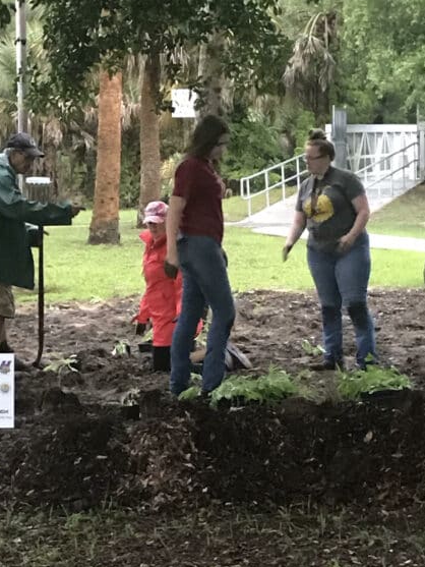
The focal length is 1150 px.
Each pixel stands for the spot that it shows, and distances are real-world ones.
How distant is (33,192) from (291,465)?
658 inches

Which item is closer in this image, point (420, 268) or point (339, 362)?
point (339, 362)

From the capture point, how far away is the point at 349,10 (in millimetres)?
33110

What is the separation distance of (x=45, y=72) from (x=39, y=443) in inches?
150

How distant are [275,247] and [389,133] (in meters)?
16.2

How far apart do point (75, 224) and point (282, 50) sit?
22.4 m

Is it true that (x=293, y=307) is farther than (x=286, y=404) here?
Yes

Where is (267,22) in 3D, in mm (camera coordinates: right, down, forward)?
(350, -1648, 7434)

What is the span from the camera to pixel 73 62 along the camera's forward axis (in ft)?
23.9

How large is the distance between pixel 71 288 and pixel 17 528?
9408 mm

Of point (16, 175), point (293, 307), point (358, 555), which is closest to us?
point (358, 555)

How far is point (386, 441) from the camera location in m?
5.41

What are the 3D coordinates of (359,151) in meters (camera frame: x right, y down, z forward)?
(4.56, -4.09, 36.18)

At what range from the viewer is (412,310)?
11614 mm

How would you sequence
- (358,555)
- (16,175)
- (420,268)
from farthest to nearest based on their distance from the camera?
1. (420,268)
2. (16,175)
3. (358,555)

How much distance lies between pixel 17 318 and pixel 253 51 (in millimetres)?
4847

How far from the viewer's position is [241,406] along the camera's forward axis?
579 centimetres

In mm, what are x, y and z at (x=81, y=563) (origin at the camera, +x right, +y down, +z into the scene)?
(-521, 1115, 4519)

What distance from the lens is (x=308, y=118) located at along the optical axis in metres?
41.2

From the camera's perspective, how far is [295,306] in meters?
12.0

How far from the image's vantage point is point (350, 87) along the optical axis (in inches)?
1493

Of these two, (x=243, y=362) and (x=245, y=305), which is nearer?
(x=243, y=362)

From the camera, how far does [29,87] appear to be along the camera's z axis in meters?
7.85
